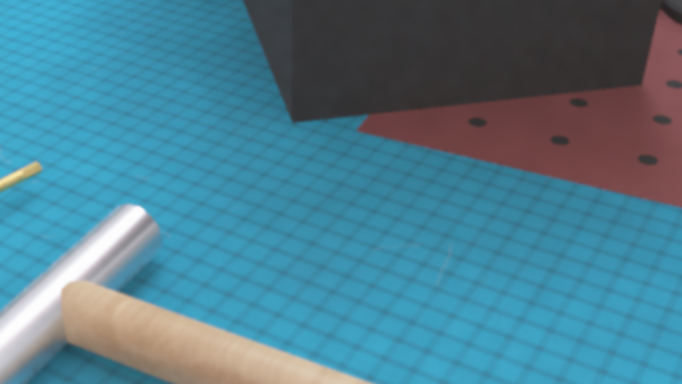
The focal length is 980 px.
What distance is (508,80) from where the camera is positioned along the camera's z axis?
1.786 ft

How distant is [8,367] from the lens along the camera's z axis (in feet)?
1.119

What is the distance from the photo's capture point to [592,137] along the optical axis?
1.707ft

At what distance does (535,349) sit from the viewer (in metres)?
0.388

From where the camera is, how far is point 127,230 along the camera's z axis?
0.402 m

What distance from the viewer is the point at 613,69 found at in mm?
557

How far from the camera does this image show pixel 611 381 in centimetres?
37.5
